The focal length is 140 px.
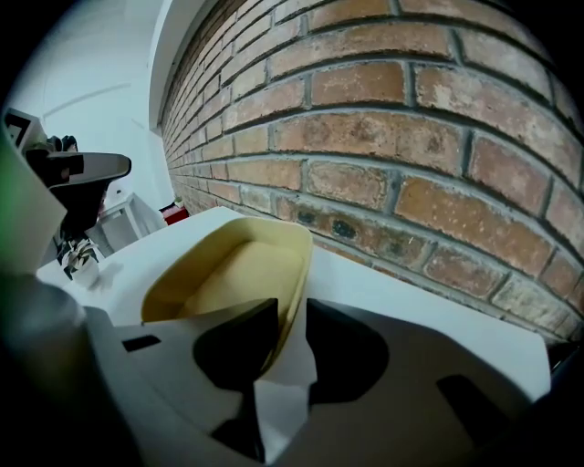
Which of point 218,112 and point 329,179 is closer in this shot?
point 329,179

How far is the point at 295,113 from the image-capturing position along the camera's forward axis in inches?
5.88

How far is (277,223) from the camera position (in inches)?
6.42

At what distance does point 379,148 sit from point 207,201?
58.6 centimetres

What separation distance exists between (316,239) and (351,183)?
0.10 m

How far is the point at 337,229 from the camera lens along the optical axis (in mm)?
186

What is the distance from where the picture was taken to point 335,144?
0.14 metres

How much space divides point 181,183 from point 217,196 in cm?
72.0

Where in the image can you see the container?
(229,275)

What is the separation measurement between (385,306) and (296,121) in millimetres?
246

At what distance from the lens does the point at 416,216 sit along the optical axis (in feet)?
0.37

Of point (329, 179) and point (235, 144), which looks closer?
point (329, 179)

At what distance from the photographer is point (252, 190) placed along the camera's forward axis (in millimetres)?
277

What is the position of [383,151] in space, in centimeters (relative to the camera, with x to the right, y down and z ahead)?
(9.3, -8.0, 11.1)

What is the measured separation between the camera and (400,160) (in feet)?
0.34

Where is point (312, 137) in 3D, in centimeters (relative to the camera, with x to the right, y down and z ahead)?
(2.7, -11.9, 15.2)

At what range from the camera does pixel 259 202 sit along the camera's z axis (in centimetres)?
27.8

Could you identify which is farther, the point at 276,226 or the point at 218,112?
the point at 218,112
